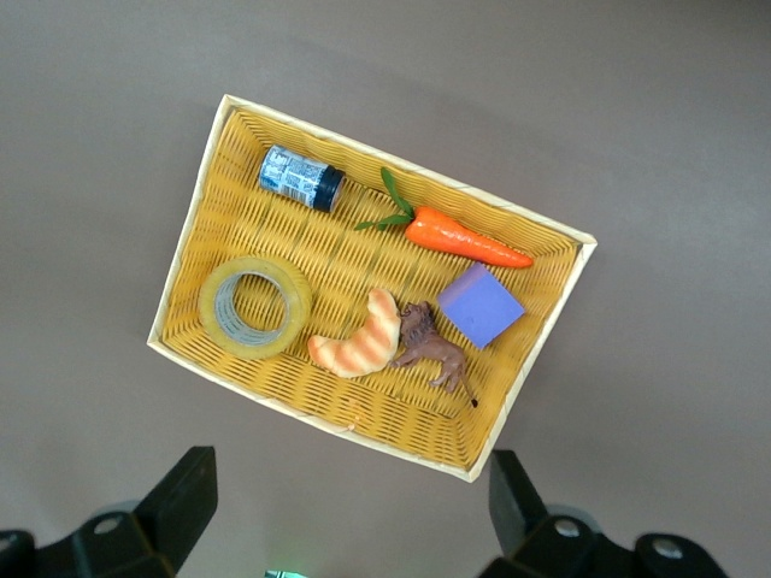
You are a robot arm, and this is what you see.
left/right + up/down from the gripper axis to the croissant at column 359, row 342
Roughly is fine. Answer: It's 2 centimetres left and 4 centimetres down in the gripper's frame.
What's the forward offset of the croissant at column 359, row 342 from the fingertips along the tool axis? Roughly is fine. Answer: 35 centimetres in the pointing direction.
